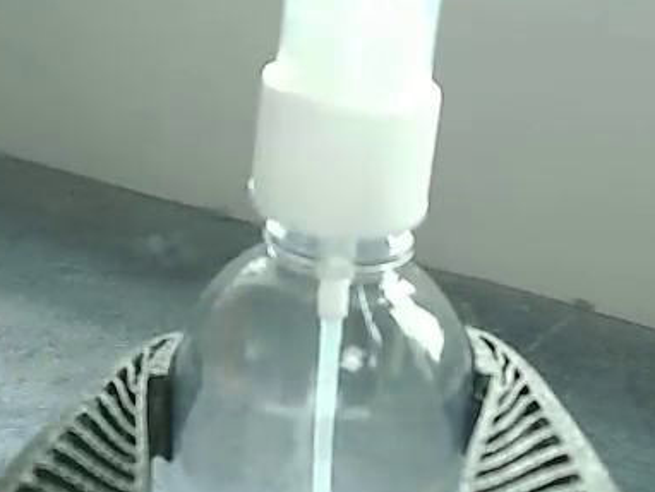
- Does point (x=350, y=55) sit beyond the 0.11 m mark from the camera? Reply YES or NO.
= NO
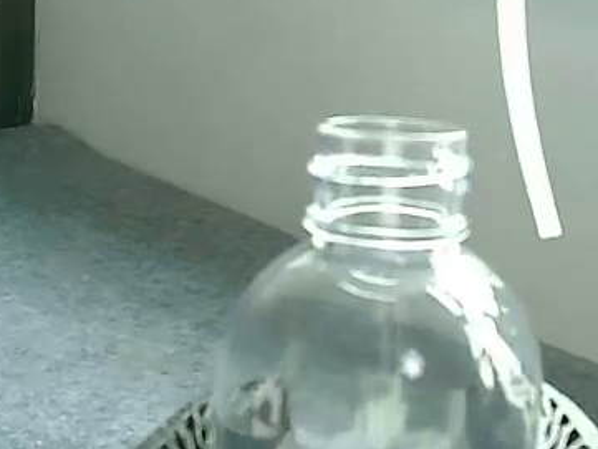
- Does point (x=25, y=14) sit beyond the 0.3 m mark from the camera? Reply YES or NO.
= YES
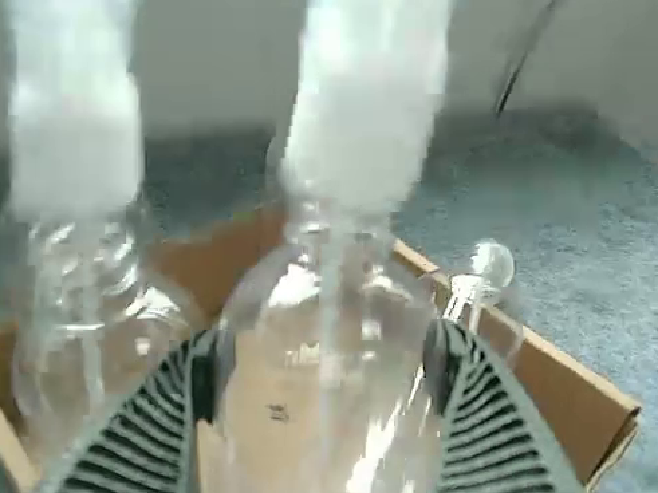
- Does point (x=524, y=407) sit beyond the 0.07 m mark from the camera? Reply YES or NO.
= YES
